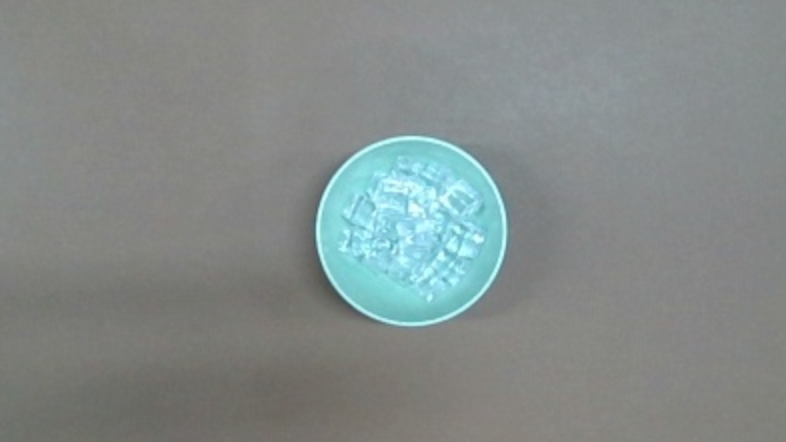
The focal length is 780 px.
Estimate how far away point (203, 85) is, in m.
0.587
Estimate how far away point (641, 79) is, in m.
0.584
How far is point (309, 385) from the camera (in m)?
0.612
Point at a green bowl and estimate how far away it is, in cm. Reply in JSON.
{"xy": [365, 289], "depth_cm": 57.3}
